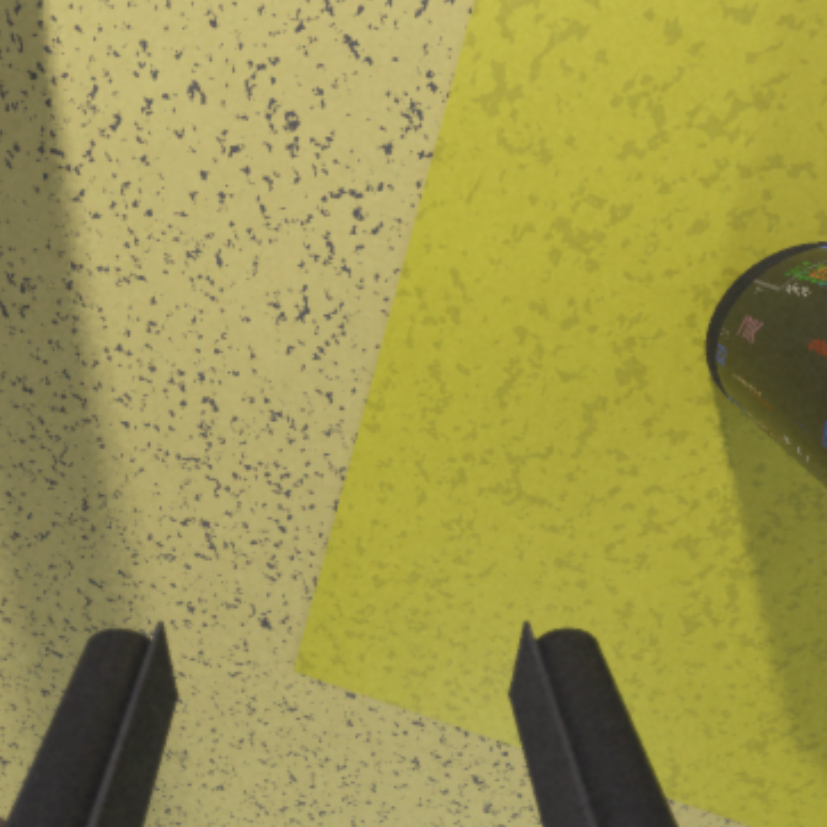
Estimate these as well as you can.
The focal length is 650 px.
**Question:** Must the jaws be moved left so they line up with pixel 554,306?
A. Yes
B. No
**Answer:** B.

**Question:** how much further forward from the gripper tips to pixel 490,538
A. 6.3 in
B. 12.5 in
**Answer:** A.

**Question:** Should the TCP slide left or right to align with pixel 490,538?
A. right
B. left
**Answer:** A.

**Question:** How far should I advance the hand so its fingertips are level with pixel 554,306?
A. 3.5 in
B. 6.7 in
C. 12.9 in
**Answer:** B.

